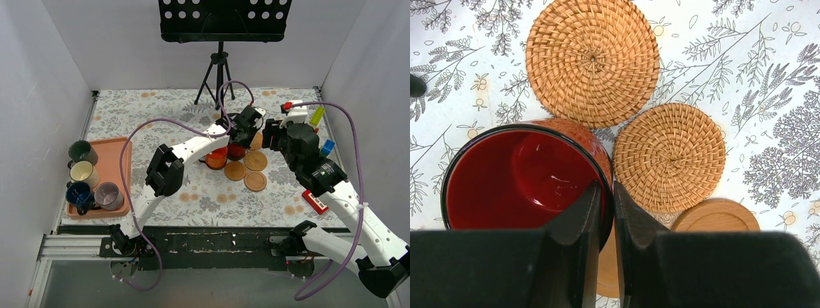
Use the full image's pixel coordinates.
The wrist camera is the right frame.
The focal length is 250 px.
gripper lateral delta to the glossy red ceramic cup at pixel [525, 173]	left: 6.2 centimetres
fingertip approach distance the glossy red ceramic cup at pixel [525, 173]	2.8 centimetres
